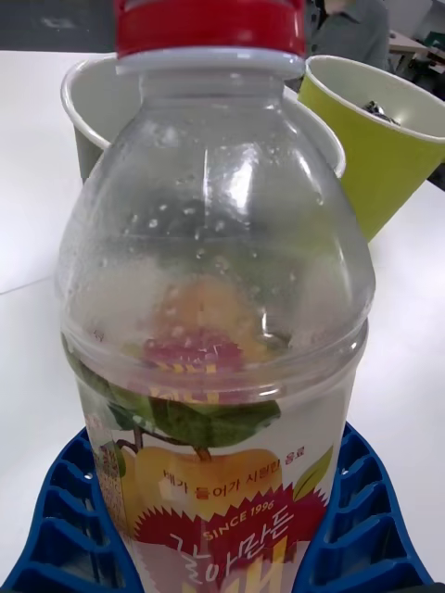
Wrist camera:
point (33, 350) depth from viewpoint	35 cm.
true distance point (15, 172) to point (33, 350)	29 cm.
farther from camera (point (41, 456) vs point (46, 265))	Point (46, 265).
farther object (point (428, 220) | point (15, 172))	Point (428, 220).
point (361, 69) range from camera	48 cm.
